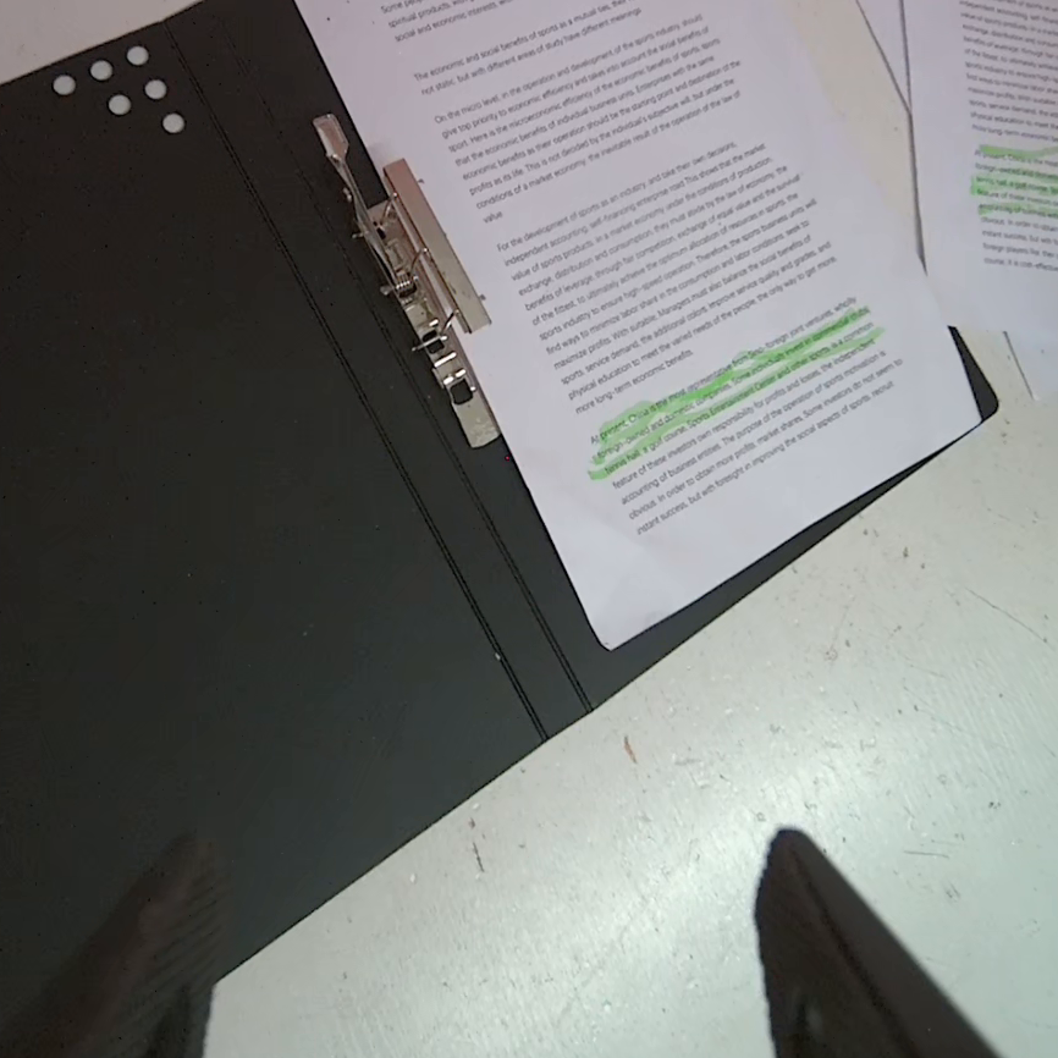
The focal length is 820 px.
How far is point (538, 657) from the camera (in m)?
0.318
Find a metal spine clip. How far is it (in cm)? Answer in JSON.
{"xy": [425, 281], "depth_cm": 33.4}
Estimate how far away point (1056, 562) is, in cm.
37.1
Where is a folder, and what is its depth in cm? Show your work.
Pixel: (83, 546)
Edges: (37, 70), (406, 838)
Size in pixels = √((406 - 37)² + (838 - 70)²) = 852 px
True size ≈ 30.7 cm
Distance from the camera = focal length · true size / size in pixels = 820 · 30.7 / 852 = 29.5 cm
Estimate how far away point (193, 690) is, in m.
0.293
